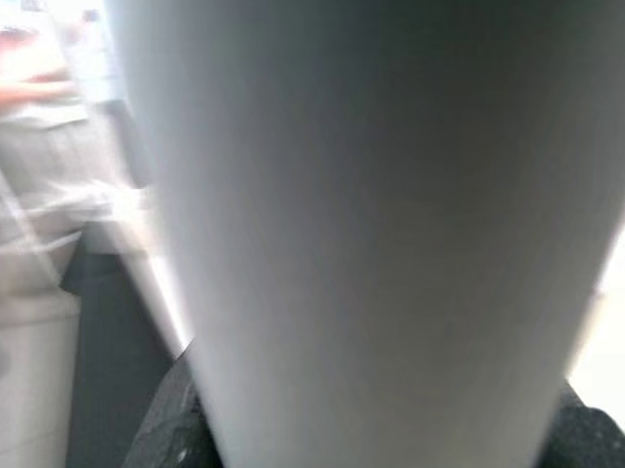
Give me the depth of the point at <307, 409>. Use m. Reply in plain English.
Its depth is about 0.061 m.
How far back from the lens is the point at <461, 317>? Use m. Reply in plain English.
Depth: 0.050 m.
From where this photo was taken, how far away is the leg at <353, 219>? Use m. Reply in plain English.
That's 0.047 m.
Judging from the image, how far is the point at <183, 51> from the leg at <353, 219>? Use m. Reply in plain English.
About 0.026 m.
Tell me the distance from the viewpoint to the point at <165, 129>. Use m. Reply in plain English.
It's 0.050 m away.
Depth estimate for the point at <490, 199>, please. Use m. Reply in plain English.
I'd say 0.044 m.
Check whether the distance from the camera to the point at <489, 201> exceeds 0.057 m. Return a boolean.
false
What is the distance between the camera and the point at <183, 51>? Use m. Reply in plain English.
Looks like 0.044 m.
